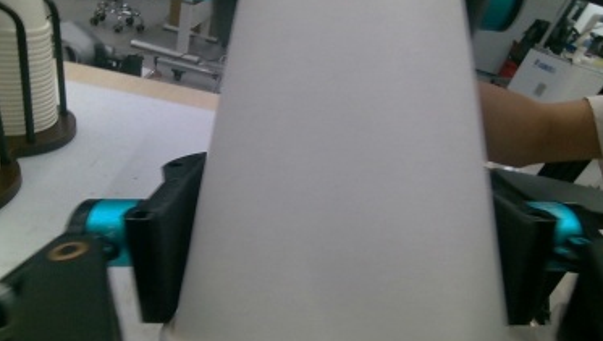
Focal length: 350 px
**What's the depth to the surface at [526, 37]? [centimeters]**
477.6 centimeters.

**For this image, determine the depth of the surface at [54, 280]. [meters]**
0.059 meters.

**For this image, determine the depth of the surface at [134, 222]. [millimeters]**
71 millimeters.

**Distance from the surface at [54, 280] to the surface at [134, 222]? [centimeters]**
1.7 centimeters.

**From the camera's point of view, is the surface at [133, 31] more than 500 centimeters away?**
No.

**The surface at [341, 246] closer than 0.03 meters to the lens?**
No.

